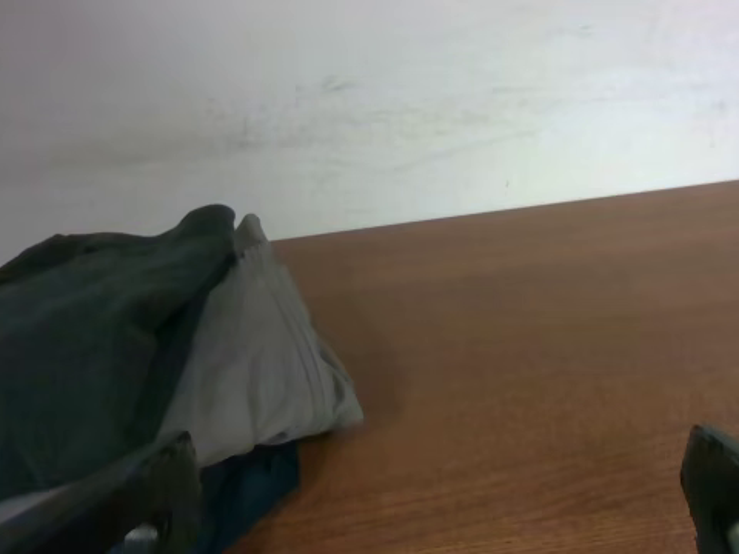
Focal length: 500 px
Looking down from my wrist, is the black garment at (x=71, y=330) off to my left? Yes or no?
yes
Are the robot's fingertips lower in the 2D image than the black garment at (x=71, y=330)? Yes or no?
Yes.
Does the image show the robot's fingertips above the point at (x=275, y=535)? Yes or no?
Yes.
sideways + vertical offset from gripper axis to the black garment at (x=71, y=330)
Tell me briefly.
It's 17.6cm to the left and 5.3cm down.
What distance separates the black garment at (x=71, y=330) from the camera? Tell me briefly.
That's 23.4cm.
